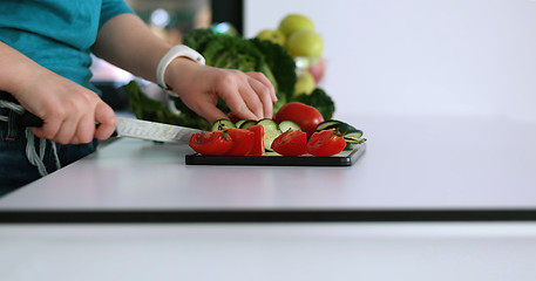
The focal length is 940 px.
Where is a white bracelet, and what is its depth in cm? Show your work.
Pixel: (171, 57)
Endpoints: (156, 76), (194, 49)
Apparent size = sqrt((194 - 156)**2 + (76 - 49)**2) = 47 px
True size ~ 6.6 cm
Depth = focal length * true size / apparent size = 940 * 6.6 / 47 = 132.0 cm
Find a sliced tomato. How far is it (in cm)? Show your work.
Pixel: (211, 142)
Endpoints: (189, 143), (232, 142)
Apparent size = sqrt((232 - 189)**2 + (143 - 142)**2) = 43 px
True size ~ 5.3 cm
Depth = focal length * true size / apparent size = 940 * 5.3 / 43 = 115.9 cm
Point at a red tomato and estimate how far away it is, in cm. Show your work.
Pixel: (300, 116)
Endpoints: (279, 109), (323, 121)
Apparent size = sqrt((323 - 279)**2 + (121 - 109)**2) = 46 px
True size ~ 6.4 cm
Depth = focal length * true size / apparent size = 940 * 6.4 / 46 = 130.8 cm
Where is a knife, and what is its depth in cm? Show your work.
Pixel: (133, 130)
Endpoints: (18, 121), (201, 130)
Apparent size = sqrt((201 - 18)**2 + (130 - 121)**2) = 183 px
True size ~ 23.4 cm
Depth = focal length * true size / apparent size = 940 * 23.4 / 183 = 120.2 cm
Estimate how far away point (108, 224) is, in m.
0.887
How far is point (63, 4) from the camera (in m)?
1.260
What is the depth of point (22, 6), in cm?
124.1
